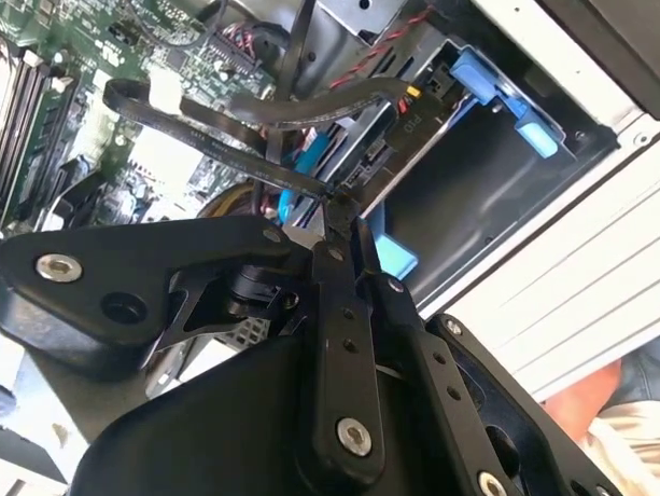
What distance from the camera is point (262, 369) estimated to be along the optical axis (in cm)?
7.8

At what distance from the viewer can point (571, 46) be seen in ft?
0.417

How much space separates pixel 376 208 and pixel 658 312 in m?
0.341

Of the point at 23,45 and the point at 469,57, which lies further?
the point at 23,45

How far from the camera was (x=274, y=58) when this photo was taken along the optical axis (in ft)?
0.920

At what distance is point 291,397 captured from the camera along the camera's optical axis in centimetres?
7.5

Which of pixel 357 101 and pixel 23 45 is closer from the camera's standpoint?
pixel 357 101

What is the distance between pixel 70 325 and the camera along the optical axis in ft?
0.202

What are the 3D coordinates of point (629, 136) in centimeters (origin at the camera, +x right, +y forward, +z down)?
(9.9, 14.0, -3.7)

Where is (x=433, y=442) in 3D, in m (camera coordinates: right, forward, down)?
(0.018, 0.073, 0.033)

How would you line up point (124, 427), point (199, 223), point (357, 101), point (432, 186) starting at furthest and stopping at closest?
point (432, 186) > point (357, 101) > point (199, 223) > point (124, 427)

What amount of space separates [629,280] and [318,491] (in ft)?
1.329

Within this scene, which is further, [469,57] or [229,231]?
[469,57]

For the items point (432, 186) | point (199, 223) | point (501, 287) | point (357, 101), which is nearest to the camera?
point (199, 223)

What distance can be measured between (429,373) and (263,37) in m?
0.243

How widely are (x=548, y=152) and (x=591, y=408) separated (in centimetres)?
58.3

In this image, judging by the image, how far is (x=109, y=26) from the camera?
273 mm

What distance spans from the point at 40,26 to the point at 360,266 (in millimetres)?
291

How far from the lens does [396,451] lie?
0.073 meters

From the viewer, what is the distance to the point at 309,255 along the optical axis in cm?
11.7

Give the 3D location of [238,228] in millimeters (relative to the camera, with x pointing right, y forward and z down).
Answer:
(-22, 103, -5)

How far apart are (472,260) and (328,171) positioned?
73 mm

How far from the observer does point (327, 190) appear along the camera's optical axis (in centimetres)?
15.4
